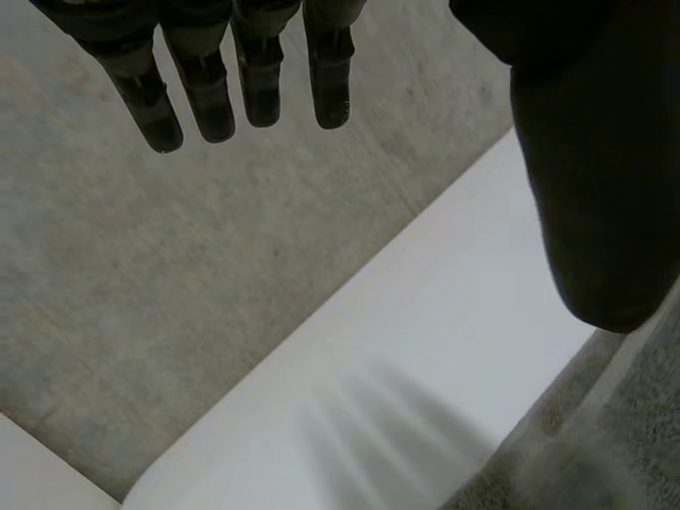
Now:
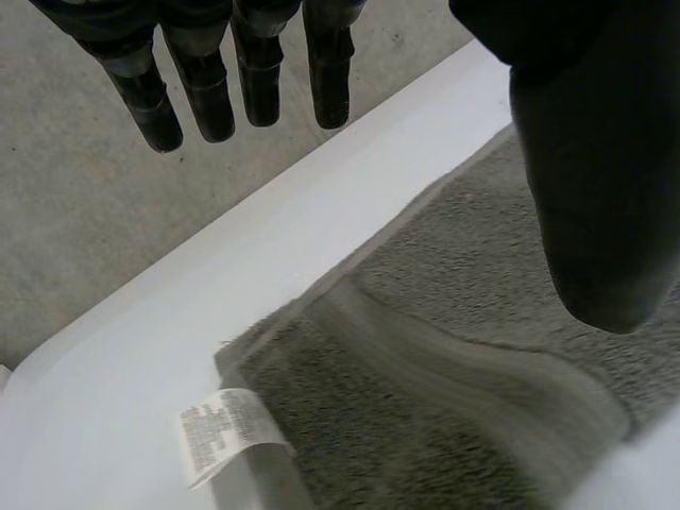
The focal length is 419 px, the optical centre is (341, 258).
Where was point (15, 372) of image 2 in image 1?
[124, 503]
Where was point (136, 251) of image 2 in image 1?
[237, 355]
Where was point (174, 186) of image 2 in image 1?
[271, 282]
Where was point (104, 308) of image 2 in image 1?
[210, 426]
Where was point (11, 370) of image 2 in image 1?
[120, 502]
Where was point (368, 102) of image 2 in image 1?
[461, 164]
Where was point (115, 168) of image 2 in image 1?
[211, 271]
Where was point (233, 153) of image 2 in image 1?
[329, 240]
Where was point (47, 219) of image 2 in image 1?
[148, 333]
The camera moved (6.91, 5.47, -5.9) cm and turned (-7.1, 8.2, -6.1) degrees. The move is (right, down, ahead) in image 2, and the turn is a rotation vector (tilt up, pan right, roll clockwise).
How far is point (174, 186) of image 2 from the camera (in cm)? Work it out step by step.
Match in image 1: (271, 282)
Lens distortion: small
Corrected for the turn = (271, 282) rotated by (7.1, -8.2, 6.1) degrees = (208, 219)
Disparity in x = 208 - 174 = 34 px
Pixels from centre = 208 - 341 = -133 px
Depth = (focal length * move right - pixels from centre * move ahead) / disparity = (419 * 6.91 - (-133) * (-5.9)) / 34 = (2895.29 - 784.7) / 34 = 2110.59 / 34 = 62.1 cm
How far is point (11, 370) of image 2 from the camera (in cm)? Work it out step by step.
Match in image 1: (120, 502)
Lens distortion: small
Corrected for the turn = (120, 502) rotated by (7.1, -8.2, 6.1) degrees = (30, 428)
Disparity in y = 428 - 370 = 58 px
Pixels from centre = 428 - 258 = 170 px
Depth = (focal length * move down - pixels from centre * move ahead) / disparity = (419 * 5.47 - 170 * (-5.9)) / 58 = (2291.93 - (-1003)) / 58 = 3294.93 / 58 = 56.8 cm
